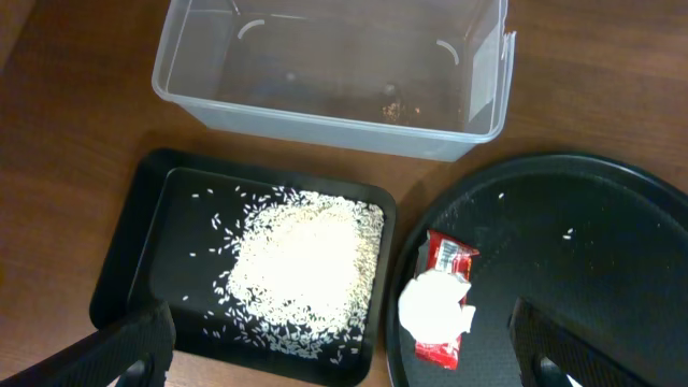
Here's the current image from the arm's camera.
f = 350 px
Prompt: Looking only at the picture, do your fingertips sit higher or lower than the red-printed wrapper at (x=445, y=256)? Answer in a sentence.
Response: The fingertips are lower in the picture.

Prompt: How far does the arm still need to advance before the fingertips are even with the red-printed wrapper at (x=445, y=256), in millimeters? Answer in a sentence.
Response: Looking down the gripper's axis, the fingertips are behind the red-printed wrapper at (x=445, y=256) by 198 mm.

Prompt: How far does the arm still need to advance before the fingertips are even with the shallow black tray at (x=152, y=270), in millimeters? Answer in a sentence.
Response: Looking down the gripper's axis, the fingertips are behind the shallow black tray at (x=152, y=270) by 227 mm.

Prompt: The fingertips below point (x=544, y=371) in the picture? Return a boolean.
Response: False.

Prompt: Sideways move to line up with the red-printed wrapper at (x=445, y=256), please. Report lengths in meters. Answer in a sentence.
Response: Compared with the fingertips, the red-printed wrapper at (x=445, y=256) sits off to the side by 0.095 m to the right.

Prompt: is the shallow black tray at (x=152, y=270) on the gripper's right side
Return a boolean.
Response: False

